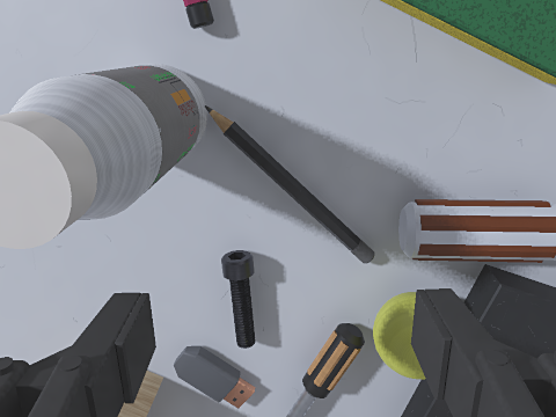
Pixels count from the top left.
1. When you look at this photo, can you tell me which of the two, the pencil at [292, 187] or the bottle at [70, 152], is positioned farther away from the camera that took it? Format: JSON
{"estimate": "pencil"}
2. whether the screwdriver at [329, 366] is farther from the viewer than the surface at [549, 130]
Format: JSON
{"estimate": true}
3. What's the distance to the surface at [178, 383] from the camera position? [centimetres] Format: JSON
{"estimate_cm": 26.1}
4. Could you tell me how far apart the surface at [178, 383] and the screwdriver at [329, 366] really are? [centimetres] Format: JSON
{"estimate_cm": 9.0}
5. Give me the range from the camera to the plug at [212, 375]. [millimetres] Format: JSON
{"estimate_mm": 245}
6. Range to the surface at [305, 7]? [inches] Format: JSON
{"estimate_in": 7.4}
